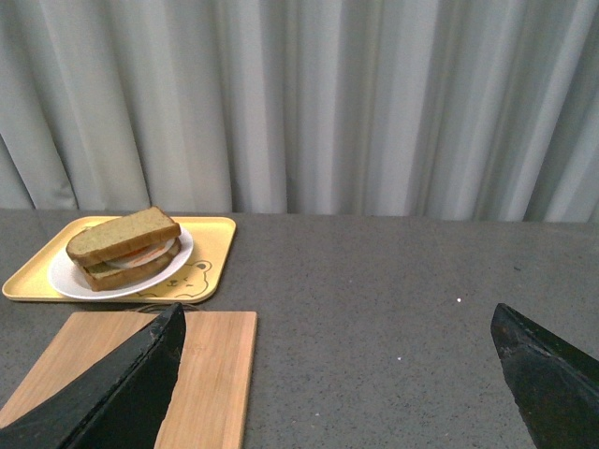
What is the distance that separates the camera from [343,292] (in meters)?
0.533

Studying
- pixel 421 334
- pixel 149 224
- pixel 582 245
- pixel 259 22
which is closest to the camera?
pixel 421 334

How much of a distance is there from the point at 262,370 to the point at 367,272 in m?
0.232

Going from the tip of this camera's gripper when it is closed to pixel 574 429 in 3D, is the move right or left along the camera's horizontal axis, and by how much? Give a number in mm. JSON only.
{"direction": "right", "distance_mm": 47}

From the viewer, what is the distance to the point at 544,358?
80mm

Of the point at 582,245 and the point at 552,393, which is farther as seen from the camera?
the point at 582,245

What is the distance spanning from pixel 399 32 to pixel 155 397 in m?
0.646

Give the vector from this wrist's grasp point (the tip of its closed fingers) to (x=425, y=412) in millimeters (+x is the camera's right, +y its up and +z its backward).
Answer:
(119, -164, -274)

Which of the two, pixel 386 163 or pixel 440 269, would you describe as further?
pixel 386 163

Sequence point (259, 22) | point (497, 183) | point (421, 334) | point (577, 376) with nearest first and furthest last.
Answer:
point (577, 376) < point (421, 334) < point (259, 22) < point (497, 183)

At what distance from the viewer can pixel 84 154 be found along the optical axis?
2.267 ft

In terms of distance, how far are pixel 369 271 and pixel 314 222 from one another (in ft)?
0.587

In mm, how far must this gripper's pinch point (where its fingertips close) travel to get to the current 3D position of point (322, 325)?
391

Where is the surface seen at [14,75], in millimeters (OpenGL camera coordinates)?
(-474, 255, -613)

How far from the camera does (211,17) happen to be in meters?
0.587

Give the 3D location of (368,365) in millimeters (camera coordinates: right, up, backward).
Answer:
(78, -156, -424)

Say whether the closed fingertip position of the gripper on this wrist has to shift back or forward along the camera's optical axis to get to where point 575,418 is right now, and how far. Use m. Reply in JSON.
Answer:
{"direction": "back", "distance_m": 0.027}

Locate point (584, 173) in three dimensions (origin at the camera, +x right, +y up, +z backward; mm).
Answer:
(506, 99, -657)

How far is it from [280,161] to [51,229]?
449mm

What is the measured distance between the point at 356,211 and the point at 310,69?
301 mm

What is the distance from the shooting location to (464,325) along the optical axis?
47.7 cm

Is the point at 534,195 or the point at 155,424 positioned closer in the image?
the point at 155,424

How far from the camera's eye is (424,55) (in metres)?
0.588

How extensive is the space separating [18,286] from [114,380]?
24.25 inches

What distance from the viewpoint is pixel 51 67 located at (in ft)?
2.016

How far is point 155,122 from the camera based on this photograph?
661 millimetres

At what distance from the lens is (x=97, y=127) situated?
0.641m
